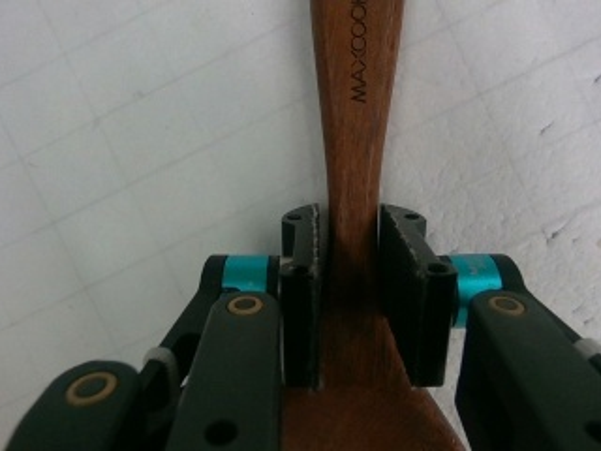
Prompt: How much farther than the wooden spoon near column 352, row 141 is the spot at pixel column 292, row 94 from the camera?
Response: That's about 21 mm.

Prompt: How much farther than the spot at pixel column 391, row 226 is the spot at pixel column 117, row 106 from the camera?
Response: That's about 27 mm.

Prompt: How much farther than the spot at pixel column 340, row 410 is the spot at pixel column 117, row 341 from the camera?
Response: That's about 22 mm.

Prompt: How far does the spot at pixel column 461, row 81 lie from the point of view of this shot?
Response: That's 107 mm.

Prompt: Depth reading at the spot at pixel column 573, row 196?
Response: That's 107 mm.

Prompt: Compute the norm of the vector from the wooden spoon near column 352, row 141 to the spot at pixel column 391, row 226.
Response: approx 20 mm

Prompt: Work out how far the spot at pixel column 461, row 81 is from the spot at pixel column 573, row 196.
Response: Somewhere around 43 mm.

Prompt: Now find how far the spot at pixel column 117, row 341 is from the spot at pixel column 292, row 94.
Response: About 83 mm apart.

